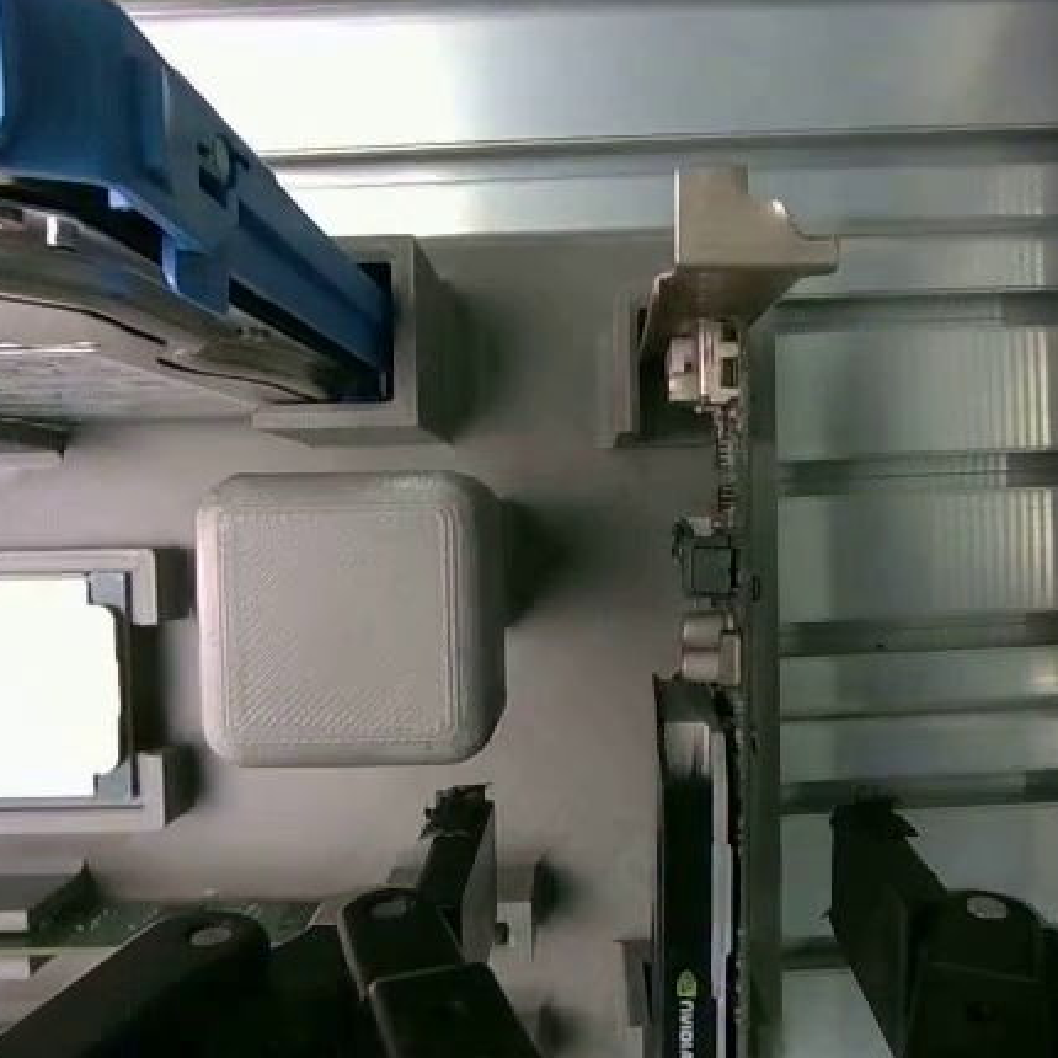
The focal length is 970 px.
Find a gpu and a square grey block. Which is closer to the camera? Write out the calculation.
Gpu: at (695, 877), depth ≈ 16.0 cm
Square grey block: at (348, 616), depth ≈ 9.2 cm
Compare the depths: 9.2 < 16.0
Closer to the camera: square grey block
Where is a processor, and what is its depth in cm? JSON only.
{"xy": [30, 687], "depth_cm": 21.8}
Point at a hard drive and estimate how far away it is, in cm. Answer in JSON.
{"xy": [50, 345], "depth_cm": 12.7}
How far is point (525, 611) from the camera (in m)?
0.235
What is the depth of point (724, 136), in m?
0.235
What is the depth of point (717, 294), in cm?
13.1
